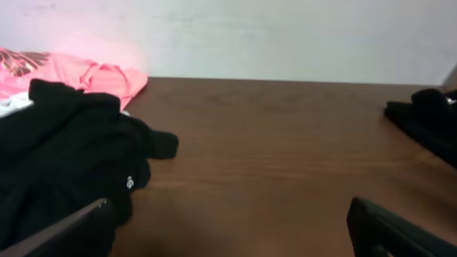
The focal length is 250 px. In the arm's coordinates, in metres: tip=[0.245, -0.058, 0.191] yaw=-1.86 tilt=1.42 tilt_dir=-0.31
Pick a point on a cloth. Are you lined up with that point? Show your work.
Cloth: pixel (68, 149)
Where the gripper would land if it went straight down: below the image
Error right in the image ~ -0.154 m
Error up in the image ~ 0.144 m
Image right, in the arm's axes = (cos(yaw), sin(yaw)) = (cos(-1.86), sin(-1.86)) = (-0.285, -0.958)
Image up, in the arm's axes = (-sin(yaw), cos(yaw)) = (0.958, -0.285)
Move = error right * image right + error up * image up = -0.154 * (-0.285, -0.958) + 0.144 * (0.958, -0.285) = (0.182, 0.106) m
New position = tip + move = (0.245, -0.058) + (0.182, 0.106) = (0.427, 0.048) m
Distance to move = sqrt(0.182**2 + 0.106**2) = 0.211 m
Lined up (within 0.02 m)? 0.211 >= 0.02, so no
